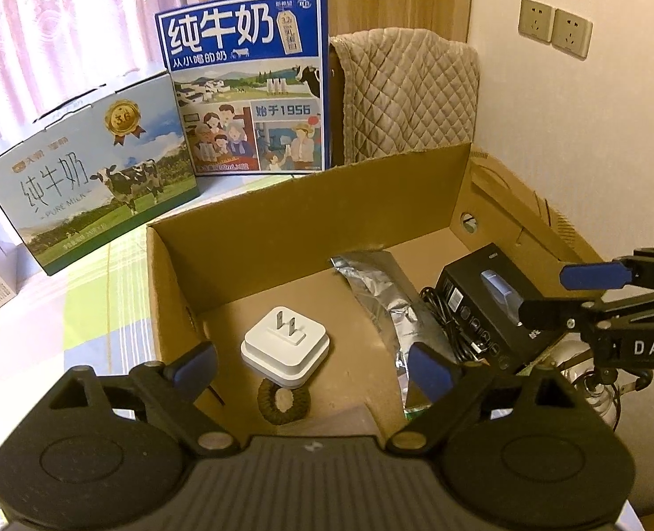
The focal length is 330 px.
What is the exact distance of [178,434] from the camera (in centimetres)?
6.0

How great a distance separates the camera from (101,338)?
300 mm

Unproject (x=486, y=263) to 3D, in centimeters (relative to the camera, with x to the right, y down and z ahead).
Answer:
(16.3, -0.2, 31.2)

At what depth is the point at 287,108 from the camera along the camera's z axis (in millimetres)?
407

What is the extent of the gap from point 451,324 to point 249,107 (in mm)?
367

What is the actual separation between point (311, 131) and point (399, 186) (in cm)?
18.3

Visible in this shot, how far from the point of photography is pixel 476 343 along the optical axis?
0.926ft

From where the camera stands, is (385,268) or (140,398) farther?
(385,268)

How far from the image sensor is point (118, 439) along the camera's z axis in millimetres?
51

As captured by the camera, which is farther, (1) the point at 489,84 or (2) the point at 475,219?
(1) the point at 489,84

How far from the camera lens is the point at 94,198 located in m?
0.34

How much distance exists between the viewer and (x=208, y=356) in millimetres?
122

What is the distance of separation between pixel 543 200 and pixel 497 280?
0.09 meters

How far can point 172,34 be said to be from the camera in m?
0.32

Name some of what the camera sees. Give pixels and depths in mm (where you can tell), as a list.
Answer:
- white plug (284, 346): 262 mm
- dark braided ring (283, 402)
- cardboard box (305, 213): 292 mm
- foil bag (384, 289): 281 mm

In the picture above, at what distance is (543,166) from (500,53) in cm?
27.5

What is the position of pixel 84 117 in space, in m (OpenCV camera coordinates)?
(-0.277, -0.172, 0.275)

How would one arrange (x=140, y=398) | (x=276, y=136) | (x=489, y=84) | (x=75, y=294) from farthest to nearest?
(x=489, y=84), (x=276, y=136), (x=75, y=294), (x=140, y=398)
